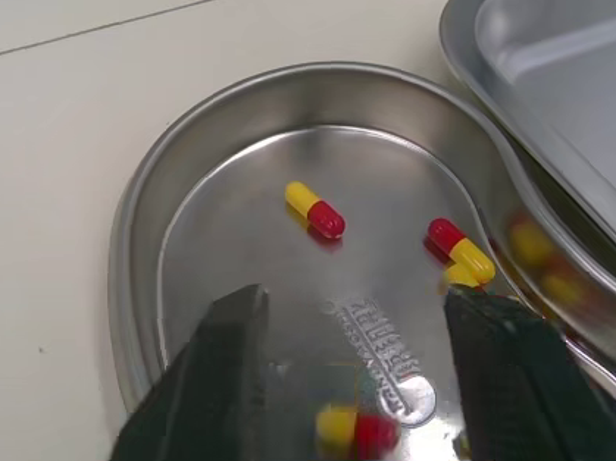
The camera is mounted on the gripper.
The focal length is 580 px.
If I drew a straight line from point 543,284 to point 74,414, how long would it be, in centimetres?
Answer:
12.1
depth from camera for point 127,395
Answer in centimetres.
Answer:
11.9
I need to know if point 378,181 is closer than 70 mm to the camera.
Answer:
No.
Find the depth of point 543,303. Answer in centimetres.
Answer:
15.3
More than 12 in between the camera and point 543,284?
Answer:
No.
